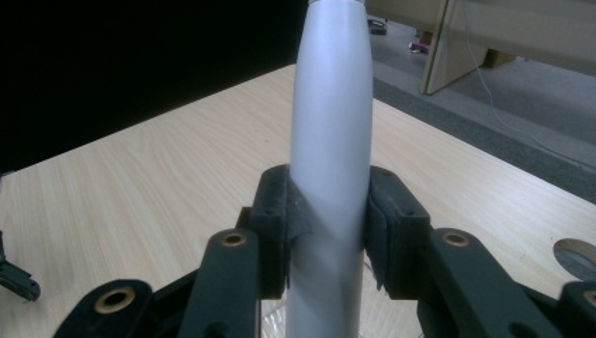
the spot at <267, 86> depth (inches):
22.4
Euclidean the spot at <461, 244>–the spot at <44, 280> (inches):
15.3
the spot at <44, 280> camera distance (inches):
12.0
